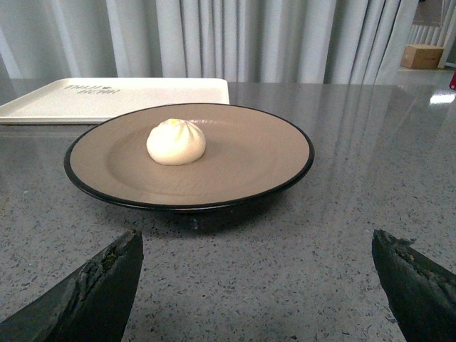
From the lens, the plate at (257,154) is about 29cm away.
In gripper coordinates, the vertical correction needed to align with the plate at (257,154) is 6cm down.
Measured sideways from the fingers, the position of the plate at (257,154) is 2cm right.
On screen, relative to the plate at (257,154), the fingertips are lower.
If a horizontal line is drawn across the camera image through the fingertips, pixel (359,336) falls below it.
